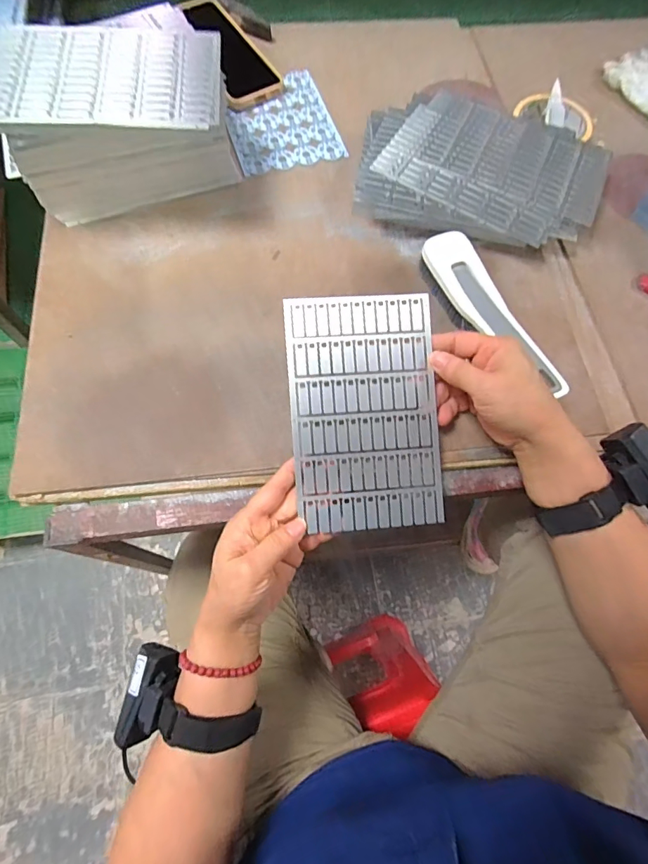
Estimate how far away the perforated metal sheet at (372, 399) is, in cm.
36.1
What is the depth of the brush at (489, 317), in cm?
41.8
